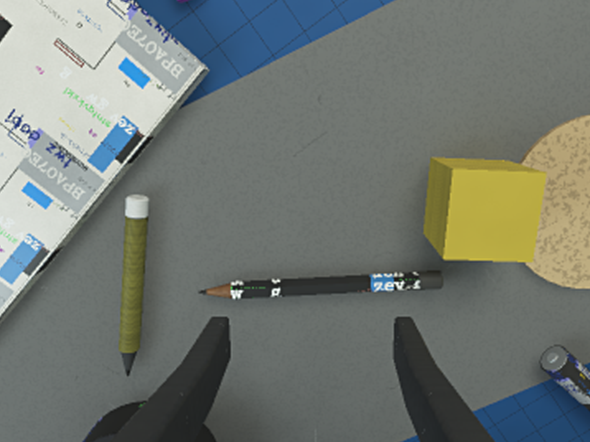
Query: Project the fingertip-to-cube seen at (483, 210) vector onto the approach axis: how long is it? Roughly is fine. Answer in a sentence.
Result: The cube seen at (483, 210) is 49 mm ahead.
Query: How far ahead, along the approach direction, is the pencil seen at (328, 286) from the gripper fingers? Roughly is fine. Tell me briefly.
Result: About 82 mm, forward only.
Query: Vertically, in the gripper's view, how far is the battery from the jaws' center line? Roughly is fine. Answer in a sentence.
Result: It's 79 mm down.
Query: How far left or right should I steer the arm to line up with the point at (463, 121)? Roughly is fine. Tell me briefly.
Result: Roughly 80 mm to the right.
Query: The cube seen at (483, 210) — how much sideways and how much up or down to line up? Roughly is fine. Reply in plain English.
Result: 79 mm to the right and 37 mm up, then it's aligned.
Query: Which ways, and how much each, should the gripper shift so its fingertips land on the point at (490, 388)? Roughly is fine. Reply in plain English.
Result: Estimate: 108 mm to the right, 91 mm down and 92 mm forward.
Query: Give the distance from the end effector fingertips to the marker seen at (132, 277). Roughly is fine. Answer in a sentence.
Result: It measures 130 mm.
